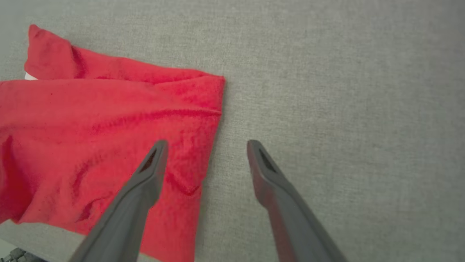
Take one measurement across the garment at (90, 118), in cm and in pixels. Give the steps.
Real size ≈ 16.6 cm
Edges: (69, 231), (102, 55)
Size in pixels = √((102 - 69)² + (231 - 55)²) = 179 px
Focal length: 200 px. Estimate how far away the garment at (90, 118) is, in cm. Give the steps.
Depth = focal length × real size / size in pixels = 200 × 16.6 / 179 = 18.5 cm
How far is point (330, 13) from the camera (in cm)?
18.2
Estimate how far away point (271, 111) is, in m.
0.17
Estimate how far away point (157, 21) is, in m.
0.21
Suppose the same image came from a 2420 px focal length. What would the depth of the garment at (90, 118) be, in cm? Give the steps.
Depth = focal length × real size / size in pixels = 2420 × 16.6 / 179 = 224.4 cm
